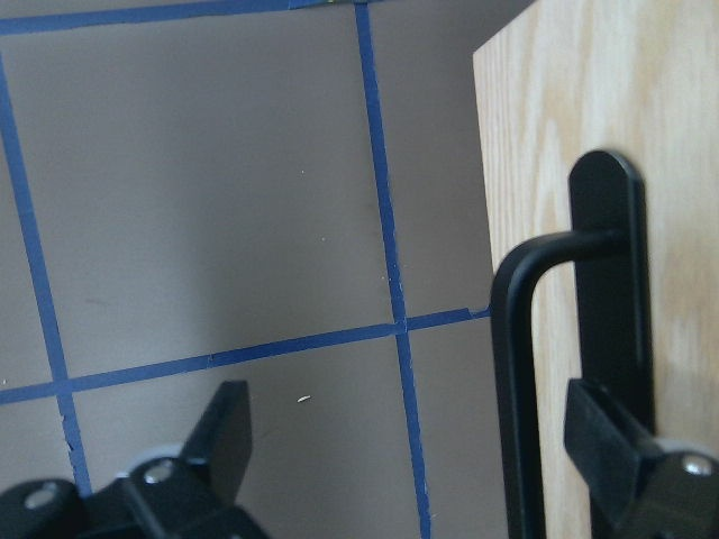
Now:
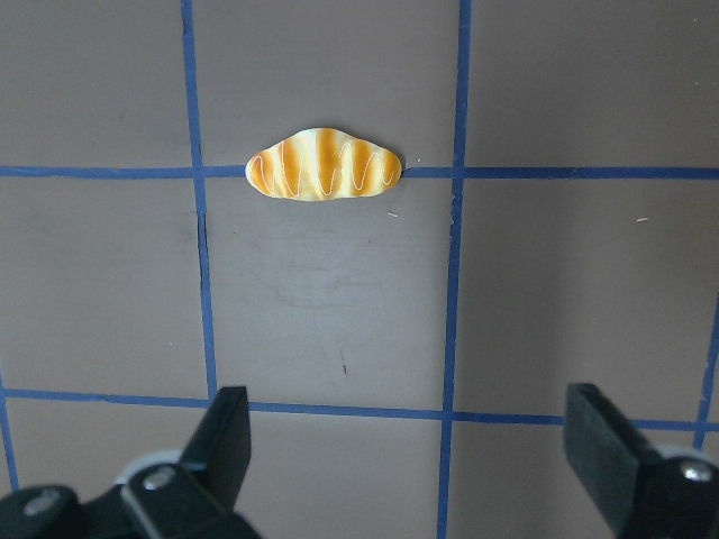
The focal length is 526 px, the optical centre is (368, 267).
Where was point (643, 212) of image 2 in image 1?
[303, 389]
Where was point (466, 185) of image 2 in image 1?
[77, 400]
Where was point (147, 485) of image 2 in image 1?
on the gripper
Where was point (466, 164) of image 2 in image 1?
[70, 376]
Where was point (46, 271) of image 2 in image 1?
out of view
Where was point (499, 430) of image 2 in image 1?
out of view
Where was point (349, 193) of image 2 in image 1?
out of view
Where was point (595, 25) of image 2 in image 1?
[190, 191]
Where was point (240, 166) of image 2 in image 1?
out of view
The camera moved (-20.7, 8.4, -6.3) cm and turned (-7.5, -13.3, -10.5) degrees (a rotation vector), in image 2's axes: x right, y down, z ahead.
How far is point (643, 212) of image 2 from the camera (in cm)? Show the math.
Same point in image 1: (303, 389)
Lens distortion: small
Without the rotation = (303, 389) rotated by (7.5, 13.3, 10.5) degrees = (411, 315)
Shift in x = 411 - 643 = -232 px
Pixels from centre = 411 - 368 = 43 px
Depth = (focal length * move right - pixels from centre * move ahead) / shift = (526 * (-20.7) - 43 * (-6.3)) / (-232) = (-10888.2 - (-270.9)) / (-232) = -10617.3 / (-232) = 45.8 cm
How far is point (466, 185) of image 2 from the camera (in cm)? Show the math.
Same point in image 1: (77, 400)
Lens distortion: small
Without the rotation = (77, 400) rotated by (7.5, 13.3, 10.5) degrees = (213, 282)
Shift in x = 213 - 466 = -253 px
Pixels from centre = 213 - 368 = -155 px
Depth = (focal length * move right - pixels from centre * move ahead) / shift = (526 * (-20.7) - (-155) * (-6.3)) / (-253) = (-10888.2 - 976.5) / (-253) = -11864.7 / (-253) = 46.9 cm
